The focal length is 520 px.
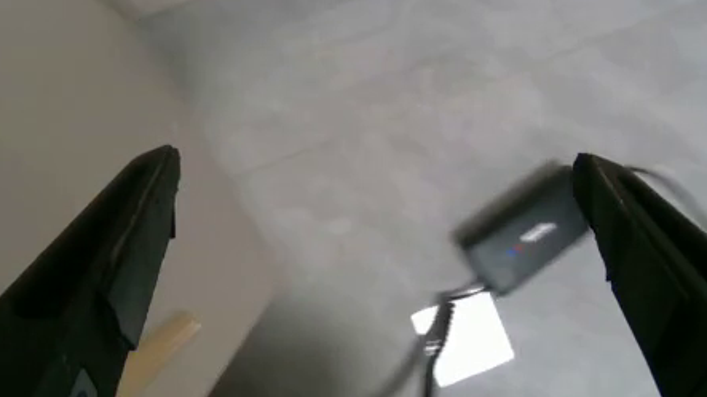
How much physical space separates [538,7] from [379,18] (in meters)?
0.259

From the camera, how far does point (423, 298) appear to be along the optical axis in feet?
2.692

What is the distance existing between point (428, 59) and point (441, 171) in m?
0.178

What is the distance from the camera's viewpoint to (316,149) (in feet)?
2.668

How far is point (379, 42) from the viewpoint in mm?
829

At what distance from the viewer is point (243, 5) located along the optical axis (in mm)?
814

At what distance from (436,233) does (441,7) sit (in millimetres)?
359

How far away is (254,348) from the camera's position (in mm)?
799

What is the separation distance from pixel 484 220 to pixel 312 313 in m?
0.297

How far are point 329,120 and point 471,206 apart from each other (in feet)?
0.841

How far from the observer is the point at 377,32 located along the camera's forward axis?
829 millimetres

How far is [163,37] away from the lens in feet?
2.614

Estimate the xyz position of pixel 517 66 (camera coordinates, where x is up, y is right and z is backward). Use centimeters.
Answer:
(21.1, 26.1, -84.4)

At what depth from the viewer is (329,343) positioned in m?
0.807

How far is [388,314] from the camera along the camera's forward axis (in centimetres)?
81.8

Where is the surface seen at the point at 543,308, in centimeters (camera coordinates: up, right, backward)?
(-16.9, 29.3, -83.6)

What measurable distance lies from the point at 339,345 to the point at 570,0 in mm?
656

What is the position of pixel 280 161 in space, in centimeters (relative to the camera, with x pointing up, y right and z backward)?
(5.6, -11.1, -80.2)
